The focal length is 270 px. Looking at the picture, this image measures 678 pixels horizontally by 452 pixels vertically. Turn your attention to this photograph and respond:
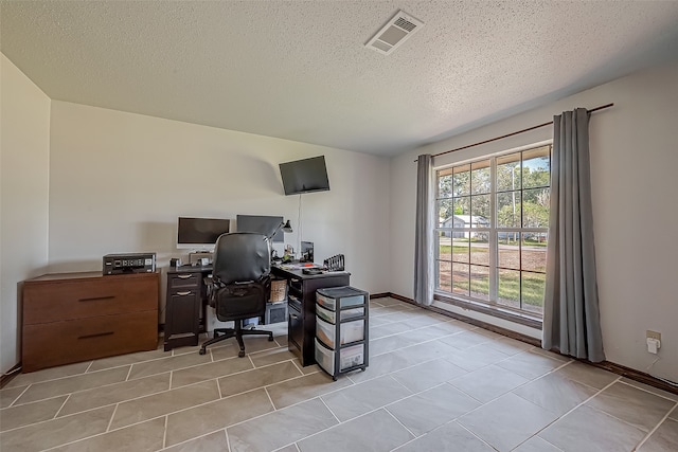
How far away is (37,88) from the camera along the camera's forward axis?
2.57 m

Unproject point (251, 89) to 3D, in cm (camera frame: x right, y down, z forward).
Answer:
(-83, -130, 261)

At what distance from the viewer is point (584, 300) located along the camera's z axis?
2.50 m

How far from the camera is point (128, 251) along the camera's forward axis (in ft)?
10.2

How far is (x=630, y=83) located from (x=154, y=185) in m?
4.86

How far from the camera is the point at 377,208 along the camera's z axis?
4.97 meters

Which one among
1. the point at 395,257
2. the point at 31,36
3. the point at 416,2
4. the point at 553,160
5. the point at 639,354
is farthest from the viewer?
the point at 395,257

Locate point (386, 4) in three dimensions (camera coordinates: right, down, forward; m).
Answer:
(0.28, -1.31, 1.62)

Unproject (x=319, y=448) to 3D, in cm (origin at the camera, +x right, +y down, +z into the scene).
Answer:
(-11, 124, 153)

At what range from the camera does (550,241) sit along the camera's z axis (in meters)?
2.75

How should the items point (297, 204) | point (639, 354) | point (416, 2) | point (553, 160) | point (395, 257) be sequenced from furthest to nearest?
point (395, 257)
point (297, 204)
point (553, 160)
point (639, 354)
point (416, 2)

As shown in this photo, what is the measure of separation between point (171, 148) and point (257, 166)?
3.45 ft

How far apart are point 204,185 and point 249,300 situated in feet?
5.60

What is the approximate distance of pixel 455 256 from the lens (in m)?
4.05

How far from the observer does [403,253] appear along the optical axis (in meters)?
4.76

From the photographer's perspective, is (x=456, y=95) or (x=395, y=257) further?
(x=395, y=257)

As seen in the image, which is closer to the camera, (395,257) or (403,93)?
(403,93)

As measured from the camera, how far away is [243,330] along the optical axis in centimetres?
292

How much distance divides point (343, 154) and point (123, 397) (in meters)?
3.96

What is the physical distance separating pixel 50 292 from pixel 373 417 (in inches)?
113

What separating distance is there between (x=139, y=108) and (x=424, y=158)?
12.2 ft

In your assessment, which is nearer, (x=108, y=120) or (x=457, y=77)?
(x=457, y=77)

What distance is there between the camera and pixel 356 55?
2094 mm
